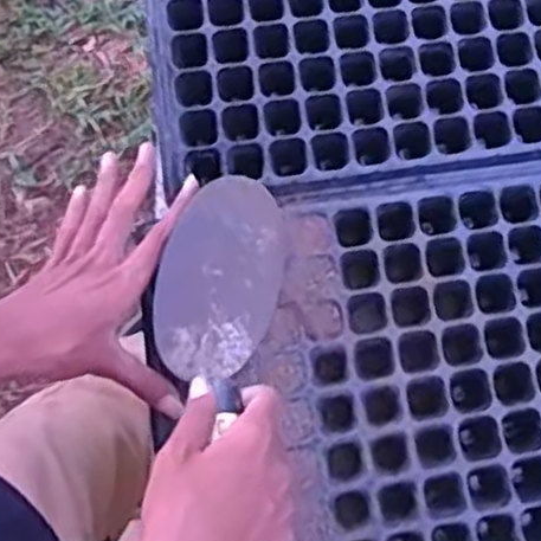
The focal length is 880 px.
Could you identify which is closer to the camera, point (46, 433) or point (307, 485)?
point (307, 485)

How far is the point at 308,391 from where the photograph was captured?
0.63 metres

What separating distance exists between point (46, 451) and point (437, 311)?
0.32 metres

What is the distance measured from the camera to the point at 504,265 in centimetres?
64.9

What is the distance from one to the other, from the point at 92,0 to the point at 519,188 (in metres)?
1.10

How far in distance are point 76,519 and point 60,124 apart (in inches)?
38.46

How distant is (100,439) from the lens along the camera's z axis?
2.516ft

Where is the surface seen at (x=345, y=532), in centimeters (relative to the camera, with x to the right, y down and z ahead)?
(5.2, 17.2, 62.0)

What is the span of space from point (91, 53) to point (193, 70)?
36.52 inches

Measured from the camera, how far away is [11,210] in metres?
1.52

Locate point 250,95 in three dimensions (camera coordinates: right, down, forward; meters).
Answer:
(-0.016, -0.135, 0.667)

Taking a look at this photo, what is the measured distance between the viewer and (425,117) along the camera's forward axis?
2.177 ft

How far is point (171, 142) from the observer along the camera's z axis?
664 mm

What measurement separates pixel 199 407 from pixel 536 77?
36.1 cm

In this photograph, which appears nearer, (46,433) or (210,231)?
(210,231)

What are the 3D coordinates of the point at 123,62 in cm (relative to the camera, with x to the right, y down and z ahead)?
(-25.4, -36.2, 151.4)

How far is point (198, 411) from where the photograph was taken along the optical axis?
1.791ft

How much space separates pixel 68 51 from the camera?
5.060ft

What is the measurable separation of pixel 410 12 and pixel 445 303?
0.23 m

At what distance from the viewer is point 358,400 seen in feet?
2.05
